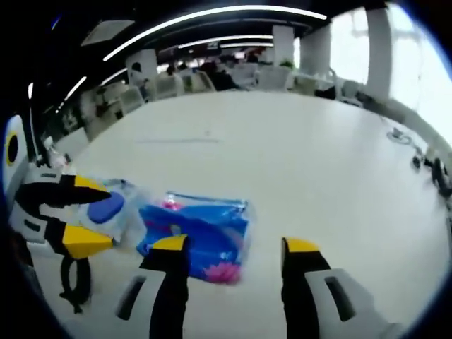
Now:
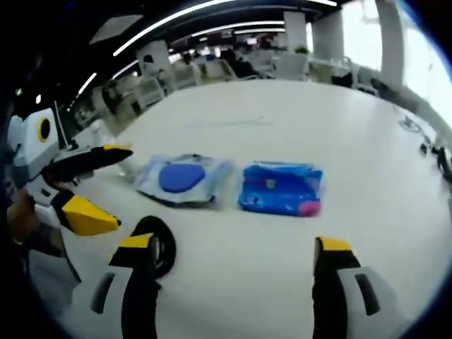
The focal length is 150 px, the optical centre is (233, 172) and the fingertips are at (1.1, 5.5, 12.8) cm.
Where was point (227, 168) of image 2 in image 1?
[141, 200]
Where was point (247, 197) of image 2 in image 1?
[147, 244]
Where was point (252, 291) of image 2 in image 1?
out of view
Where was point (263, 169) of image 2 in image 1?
[164, 211]
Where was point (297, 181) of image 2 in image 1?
[210, 230]
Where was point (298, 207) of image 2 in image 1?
[207, 271]
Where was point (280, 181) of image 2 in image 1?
[187, 228]
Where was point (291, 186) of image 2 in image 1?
[203, 235]
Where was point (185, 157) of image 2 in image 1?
[113, 182]
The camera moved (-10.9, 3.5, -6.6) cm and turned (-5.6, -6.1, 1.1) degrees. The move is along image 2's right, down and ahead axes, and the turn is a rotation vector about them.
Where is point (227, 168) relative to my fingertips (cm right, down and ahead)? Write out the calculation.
Same point in image 1: (141, 200)
Lens distortion: too large to triangulate
Depth: about 27.2 cm
Right of the camera = (x - centre x) * depth / focal length = (227 - 233) * 27.2 / 150 = -1.1 cm
Down from the camera = (y - centre y) * depth / focal length = (168 - 172) * 27.2 / 150 = -0.7 cm
From the fingertips = (right, down, depth) - fingertips = (-1.1, -0.7, 27.2) - (1.1, 5.5, 12.8) = (-2.2, -6.2, 14.4) cm
Would the fingertips close on that exact spot? no
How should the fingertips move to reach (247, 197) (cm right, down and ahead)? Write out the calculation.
Same point in image 1: (147, 244)
Lens distortion: too large to triangulate
Depth: about 23.4 cm
Right of the camera = (x - centre x) * depth / focal length = (247 - 233) * 23.4 / 150 = 2.2 cm
Down from the camera = (y - centre y) * depth / focal length = (197 - 172) * 23.4 / 150 = 3.9 cm
From the fingertips = (right, down, depth) - fingertips = (2.2, 3.9, 23.4) - (1.1, 5.5, 12.8) = (1.1, -1.6, 10.6) cm
Would the fingertips close on that exact spot? no
